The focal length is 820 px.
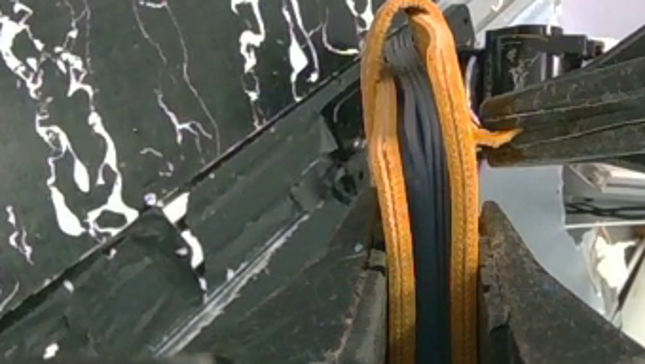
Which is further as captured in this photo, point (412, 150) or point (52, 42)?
point (52, 42)

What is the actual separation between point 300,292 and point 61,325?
0.333 m

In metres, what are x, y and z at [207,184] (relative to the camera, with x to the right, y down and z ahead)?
(-0.060, 0.000, 0.465)

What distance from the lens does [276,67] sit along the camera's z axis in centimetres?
49.8

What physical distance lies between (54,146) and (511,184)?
0.476 metres

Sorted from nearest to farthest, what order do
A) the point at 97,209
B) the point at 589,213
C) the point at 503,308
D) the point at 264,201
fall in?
1. the point at 503,308
2. the point at 97,209
3. the point at 264,201
4. the point at 589,213

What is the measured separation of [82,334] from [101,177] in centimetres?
7.4

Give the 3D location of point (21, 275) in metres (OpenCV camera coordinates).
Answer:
(-0.127, 0.039, 0.382)

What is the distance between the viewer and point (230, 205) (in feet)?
1.575

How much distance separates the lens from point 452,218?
0.104 m

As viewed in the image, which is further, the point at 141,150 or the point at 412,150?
the point at 141,150

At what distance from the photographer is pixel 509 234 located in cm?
11.2

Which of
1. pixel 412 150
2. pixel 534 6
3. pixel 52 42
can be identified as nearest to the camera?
pixel 412 150

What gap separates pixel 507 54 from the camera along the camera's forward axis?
0.524 metres

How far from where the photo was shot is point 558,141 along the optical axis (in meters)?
0.146

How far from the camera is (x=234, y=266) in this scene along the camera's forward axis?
48.4cm

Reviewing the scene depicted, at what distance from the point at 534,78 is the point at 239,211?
0.656 feet

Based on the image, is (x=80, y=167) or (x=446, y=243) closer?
(x=446, y=243)

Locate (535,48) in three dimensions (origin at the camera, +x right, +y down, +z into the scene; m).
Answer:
(0.138, -0.086, 0.511)

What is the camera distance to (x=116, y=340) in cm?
42.7

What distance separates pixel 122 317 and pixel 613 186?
60.0 cm

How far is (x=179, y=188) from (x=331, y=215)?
12.9 cm

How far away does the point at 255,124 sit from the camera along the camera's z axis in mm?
488
